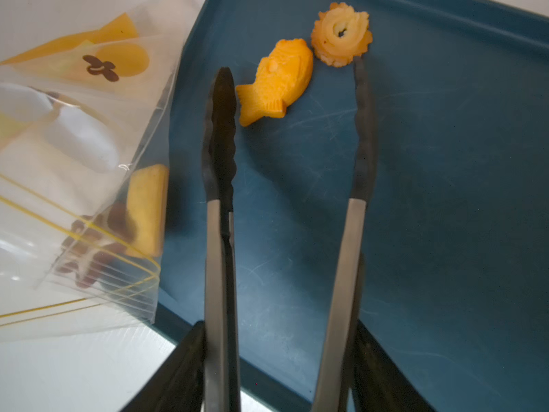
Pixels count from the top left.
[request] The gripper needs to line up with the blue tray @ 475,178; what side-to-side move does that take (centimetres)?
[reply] 12.4 to the right
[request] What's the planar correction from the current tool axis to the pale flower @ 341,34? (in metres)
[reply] 0.045 to the right and 0.113 up
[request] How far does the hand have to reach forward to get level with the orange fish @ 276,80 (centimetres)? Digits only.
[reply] 10.6
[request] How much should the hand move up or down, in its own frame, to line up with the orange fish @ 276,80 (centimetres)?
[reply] 8.7 up
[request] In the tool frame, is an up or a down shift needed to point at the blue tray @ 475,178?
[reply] up
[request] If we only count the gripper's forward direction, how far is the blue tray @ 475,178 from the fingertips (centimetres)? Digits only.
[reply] 7.3
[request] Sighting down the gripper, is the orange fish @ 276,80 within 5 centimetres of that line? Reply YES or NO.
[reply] NO
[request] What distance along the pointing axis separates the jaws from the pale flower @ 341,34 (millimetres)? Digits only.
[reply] 127
